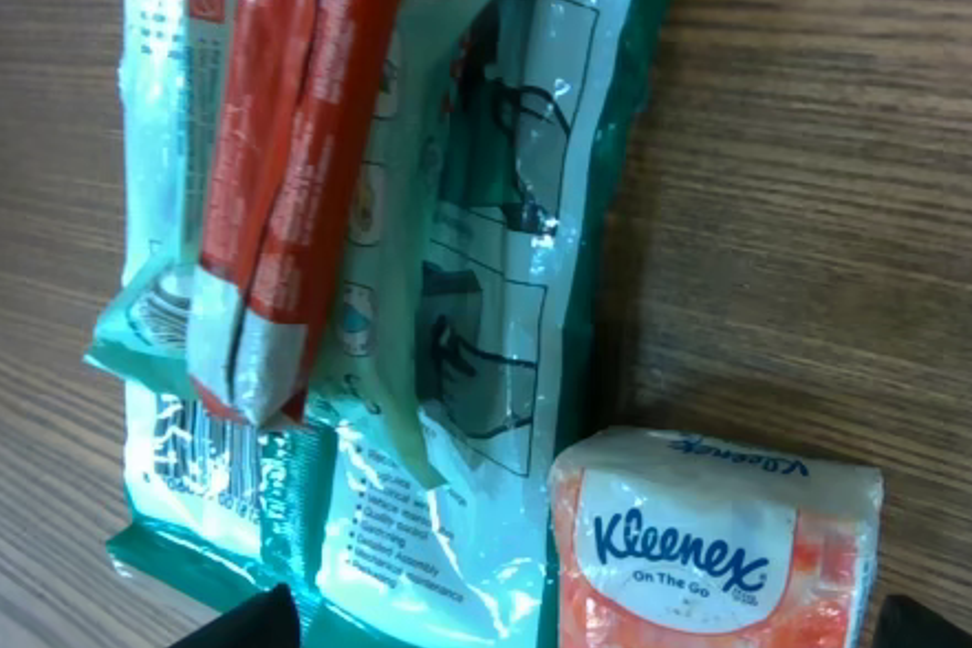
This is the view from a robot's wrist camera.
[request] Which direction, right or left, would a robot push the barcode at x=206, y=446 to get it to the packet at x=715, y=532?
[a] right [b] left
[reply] a
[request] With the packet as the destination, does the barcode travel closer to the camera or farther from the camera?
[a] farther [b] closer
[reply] b
